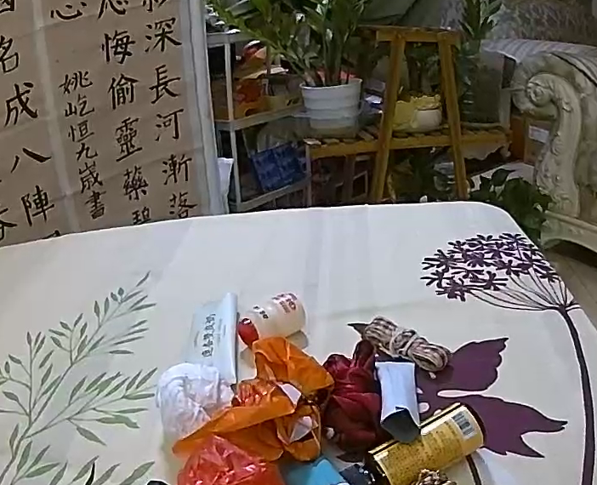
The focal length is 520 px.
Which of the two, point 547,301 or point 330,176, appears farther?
point 330,176

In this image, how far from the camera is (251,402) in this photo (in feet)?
0.694

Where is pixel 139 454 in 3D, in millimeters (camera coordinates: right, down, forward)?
(-87, 106, 248)

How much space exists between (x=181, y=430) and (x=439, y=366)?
0.477 ft

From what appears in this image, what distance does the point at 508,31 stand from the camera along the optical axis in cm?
282.9

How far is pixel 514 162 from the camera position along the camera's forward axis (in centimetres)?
266.7

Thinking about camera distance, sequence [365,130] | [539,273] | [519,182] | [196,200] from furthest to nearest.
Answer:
[519,182], [365,130], [196,200], [539,273]

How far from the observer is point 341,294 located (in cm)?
37.2

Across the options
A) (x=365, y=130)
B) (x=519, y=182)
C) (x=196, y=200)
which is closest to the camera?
(x=196, y=200)

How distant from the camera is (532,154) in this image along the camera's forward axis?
2.489m

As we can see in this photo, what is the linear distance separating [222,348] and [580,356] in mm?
219

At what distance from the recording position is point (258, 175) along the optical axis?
1.559 m

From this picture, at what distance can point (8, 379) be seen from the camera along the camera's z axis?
321 mm

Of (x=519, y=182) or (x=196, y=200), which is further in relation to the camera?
(x=519, y=182)

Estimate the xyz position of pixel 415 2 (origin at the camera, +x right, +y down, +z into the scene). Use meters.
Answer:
(0.358, -0.835, 1.626)

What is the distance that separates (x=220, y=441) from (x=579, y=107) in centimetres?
159.1

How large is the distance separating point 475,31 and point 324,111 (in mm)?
471

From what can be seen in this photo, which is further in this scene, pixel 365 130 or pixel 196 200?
pixel 365 130

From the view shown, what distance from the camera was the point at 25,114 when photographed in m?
0.888

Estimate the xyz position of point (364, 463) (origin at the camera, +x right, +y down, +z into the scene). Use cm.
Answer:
(2.7, 9.4, 20.8)

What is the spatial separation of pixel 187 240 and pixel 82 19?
693 millimetres

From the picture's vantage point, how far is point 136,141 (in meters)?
1.068

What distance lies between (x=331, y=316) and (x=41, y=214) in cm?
83.1
